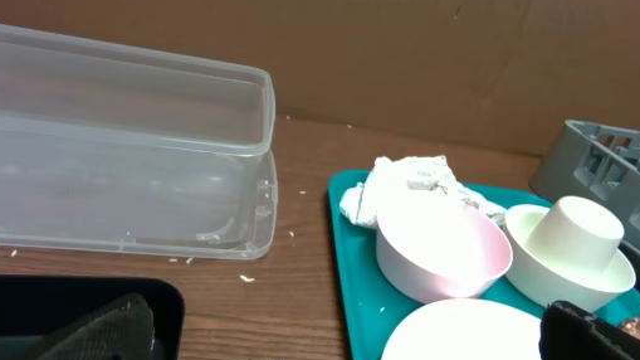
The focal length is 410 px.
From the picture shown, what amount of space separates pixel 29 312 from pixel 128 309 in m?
0.215

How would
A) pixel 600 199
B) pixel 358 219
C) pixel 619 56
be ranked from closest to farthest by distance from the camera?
pixel 358 219
pixel 600 199
pixel 619 56

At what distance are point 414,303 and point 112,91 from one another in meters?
0.366

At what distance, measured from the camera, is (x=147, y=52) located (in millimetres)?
417

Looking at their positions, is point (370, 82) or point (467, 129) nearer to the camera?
point (370, 82)

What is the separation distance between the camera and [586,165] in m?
0.486

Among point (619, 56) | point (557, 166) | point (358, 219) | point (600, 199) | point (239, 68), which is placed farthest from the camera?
point (619, 56)

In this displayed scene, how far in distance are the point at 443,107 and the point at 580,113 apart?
237 millimetres

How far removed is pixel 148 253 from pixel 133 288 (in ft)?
0.261

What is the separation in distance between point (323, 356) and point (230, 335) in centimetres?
6.5

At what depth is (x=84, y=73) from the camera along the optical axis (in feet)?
1.386

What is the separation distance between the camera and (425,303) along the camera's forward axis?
1.083ft

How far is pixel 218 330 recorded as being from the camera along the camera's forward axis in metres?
0.285

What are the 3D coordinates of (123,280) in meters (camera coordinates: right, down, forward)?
(-0.116, 0.059, 0.252)

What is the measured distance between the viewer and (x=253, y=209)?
0.391m

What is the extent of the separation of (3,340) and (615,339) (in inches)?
12.18

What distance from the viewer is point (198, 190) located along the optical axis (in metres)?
0.380

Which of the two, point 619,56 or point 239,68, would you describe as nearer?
point 239,68

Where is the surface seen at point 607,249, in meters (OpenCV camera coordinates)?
(0.240, 0.058, 0.323)

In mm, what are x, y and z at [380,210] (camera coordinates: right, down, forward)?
(52, 26, 348)

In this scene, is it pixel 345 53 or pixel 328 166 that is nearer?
pixel 328 166

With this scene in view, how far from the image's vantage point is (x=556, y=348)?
87 mm

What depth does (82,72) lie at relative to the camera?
1.383 feet
